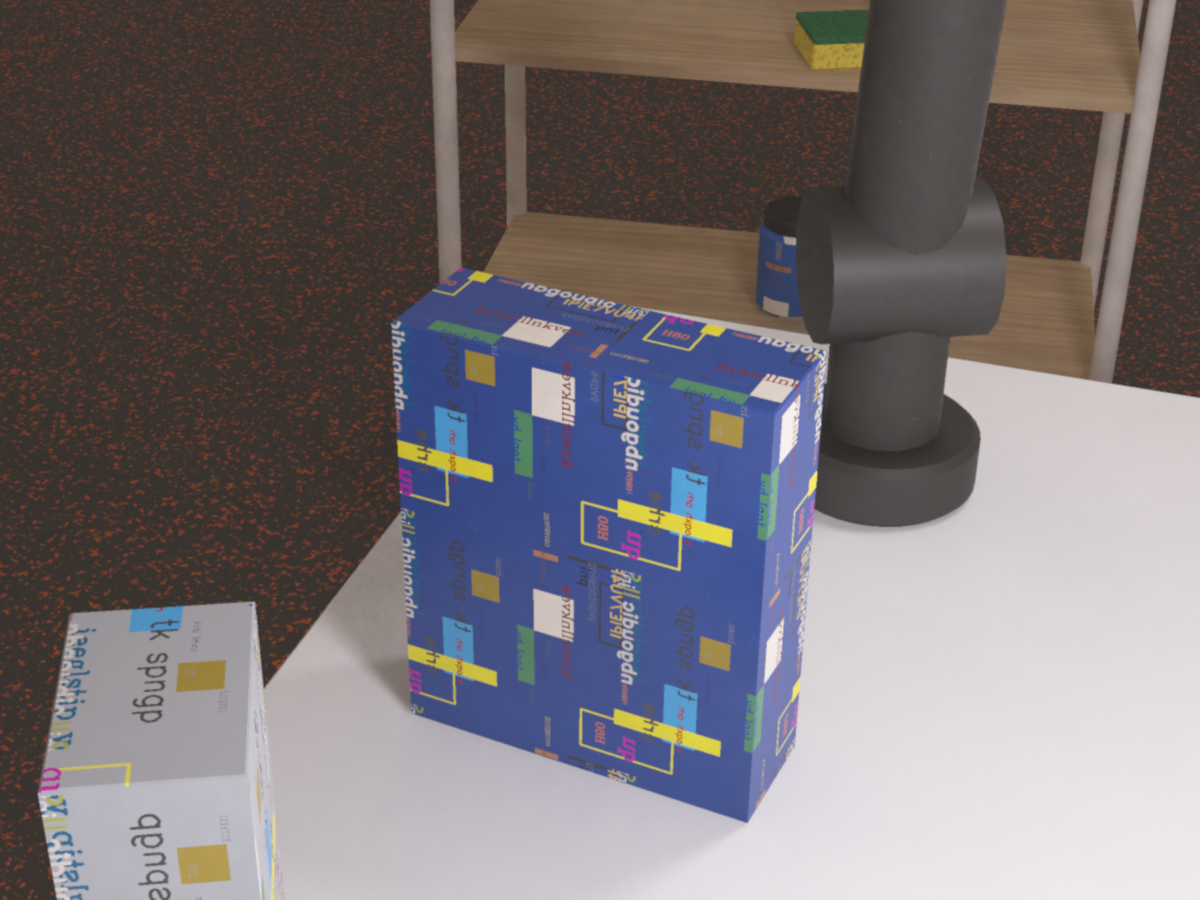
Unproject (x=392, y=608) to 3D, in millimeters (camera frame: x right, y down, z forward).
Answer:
(-100, 76, 942)

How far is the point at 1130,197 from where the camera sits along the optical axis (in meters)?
1.666

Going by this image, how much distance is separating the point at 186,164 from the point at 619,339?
2.299m

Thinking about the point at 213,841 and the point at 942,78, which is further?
the point at 942,78

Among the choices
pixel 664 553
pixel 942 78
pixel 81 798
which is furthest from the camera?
pixel 942 78

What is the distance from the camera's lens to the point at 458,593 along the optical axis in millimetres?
825

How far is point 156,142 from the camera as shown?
3.009 metres

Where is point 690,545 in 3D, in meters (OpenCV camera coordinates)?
(0.035, 0.037, 0.758)

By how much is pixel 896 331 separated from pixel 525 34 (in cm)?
87.6

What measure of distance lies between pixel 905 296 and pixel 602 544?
9.89 inches

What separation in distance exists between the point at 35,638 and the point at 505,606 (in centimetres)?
123.1

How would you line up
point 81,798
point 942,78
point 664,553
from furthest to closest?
point 942,78 > point 664,553 > point 81,798

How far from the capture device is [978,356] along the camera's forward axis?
72.19 inches

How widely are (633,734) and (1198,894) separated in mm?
236

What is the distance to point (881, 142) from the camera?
2.995 ft

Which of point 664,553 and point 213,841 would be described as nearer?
point 213,841

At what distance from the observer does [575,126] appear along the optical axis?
10.115ft

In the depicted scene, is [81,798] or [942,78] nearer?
[81,798]

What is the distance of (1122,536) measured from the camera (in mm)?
1003

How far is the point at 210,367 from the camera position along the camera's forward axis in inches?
94.54

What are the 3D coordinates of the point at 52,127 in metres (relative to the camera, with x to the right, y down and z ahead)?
(-0.856, -0.504, 3.056)

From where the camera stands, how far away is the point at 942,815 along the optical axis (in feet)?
2.692
